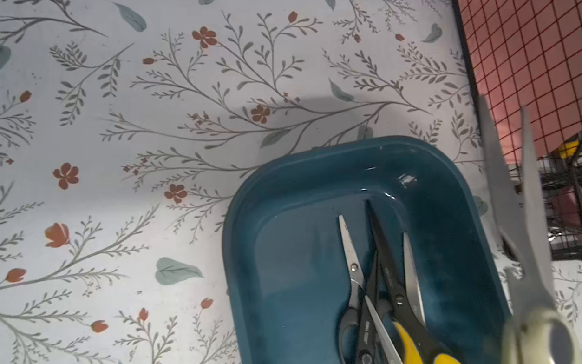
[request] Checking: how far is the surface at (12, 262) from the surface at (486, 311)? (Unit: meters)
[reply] Somewhere around 0.312 m.
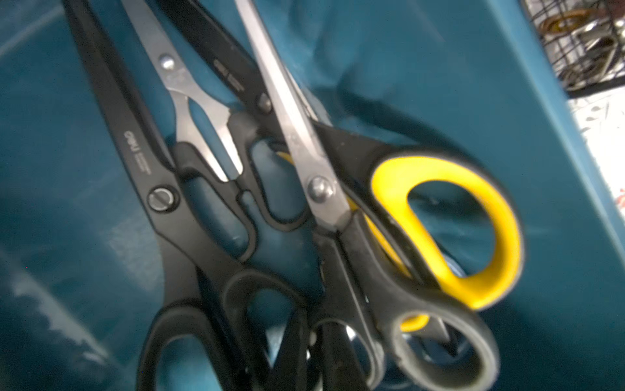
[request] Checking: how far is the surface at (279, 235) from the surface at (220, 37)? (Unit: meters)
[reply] Somewhere around 0.071 m.
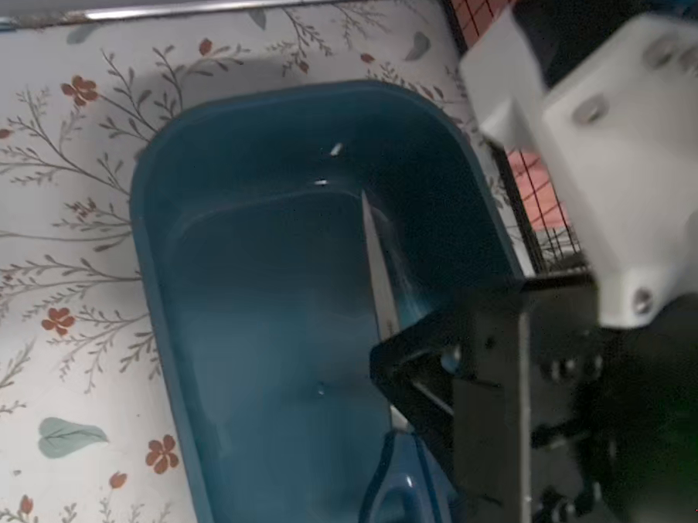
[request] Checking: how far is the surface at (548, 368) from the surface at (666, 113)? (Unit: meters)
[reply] Somewhere around 0.065 m.
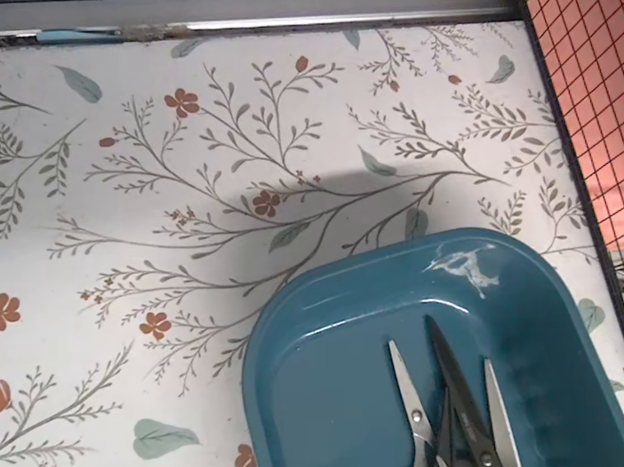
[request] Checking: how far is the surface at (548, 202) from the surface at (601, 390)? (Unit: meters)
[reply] Somewhere around 0.137 m.
